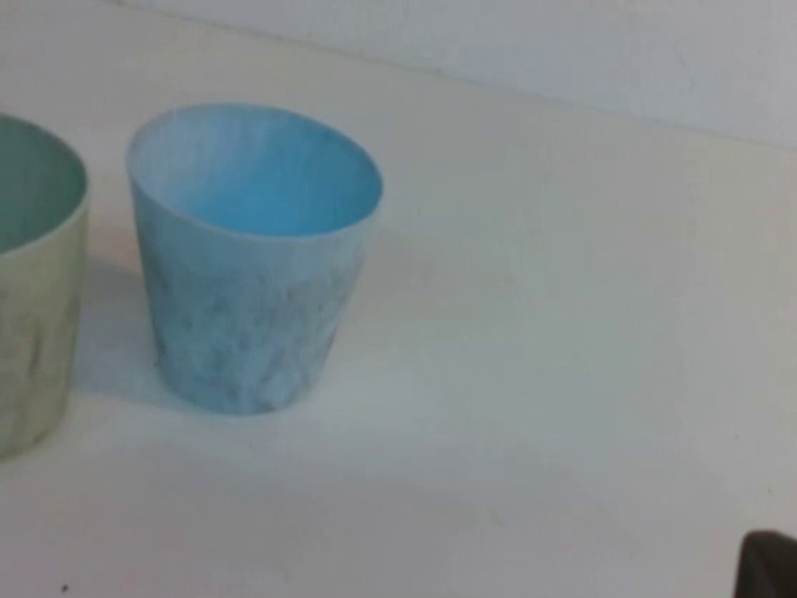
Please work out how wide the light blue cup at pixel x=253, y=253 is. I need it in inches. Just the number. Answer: 2.6
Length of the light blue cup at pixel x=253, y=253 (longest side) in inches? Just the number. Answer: 3.9
